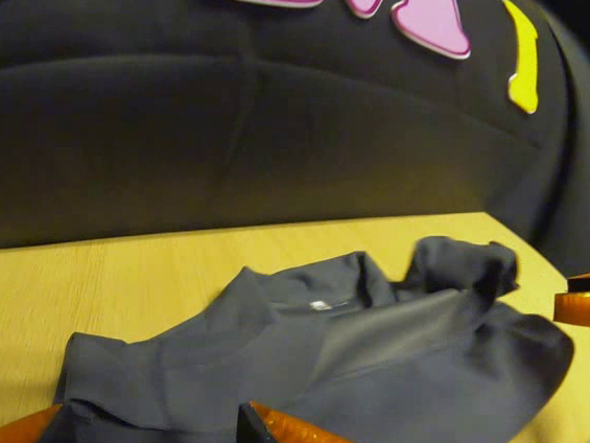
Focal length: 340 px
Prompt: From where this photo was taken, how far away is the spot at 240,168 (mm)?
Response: 374 mm

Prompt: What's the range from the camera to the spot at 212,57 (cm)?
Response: 27.0 cm

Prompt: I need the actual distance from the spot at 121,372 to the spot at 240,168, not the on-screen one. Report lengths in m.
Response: 0.271 m

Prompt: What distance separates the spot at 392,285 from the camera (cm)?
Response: 37.7 cm

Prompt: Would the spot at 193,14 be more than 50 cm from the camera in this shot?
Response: no

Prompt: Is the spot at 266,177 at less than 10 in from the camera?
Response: no

